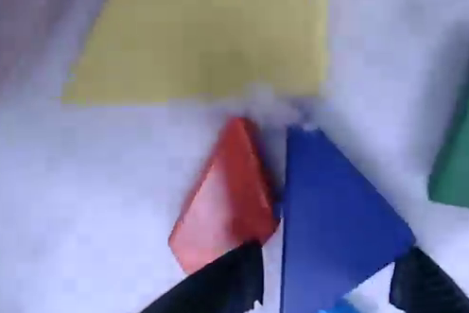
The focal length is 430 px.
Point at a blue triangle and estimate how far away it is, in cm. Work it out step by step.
Position in the image: (343, 232)
Endpoints: (283, 231), (412, 236)
Size in pixels = √((412 - 283)² + (236 - 231)²) = 129 px
Real size ≈ 3.3 cm
Depth = focal length · real size / size in pixels = 430 · 3.3 / 129 = 11.0 cm
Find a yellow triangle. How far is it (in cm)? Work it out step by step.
Position in the image: (185, 28)
Endpoints: (92, 32), (325, 32)
Size in pixels = 325 - 92 = 233 px
Real size ≈ 5.6 cm
Depth = focal length · real size / size in pixels = 430 · 5.6 / 233 = 10.3 cm
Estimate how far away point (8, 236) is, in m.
0.15
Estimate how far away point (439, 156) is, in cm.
10.0
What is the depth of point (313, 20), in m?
0.09
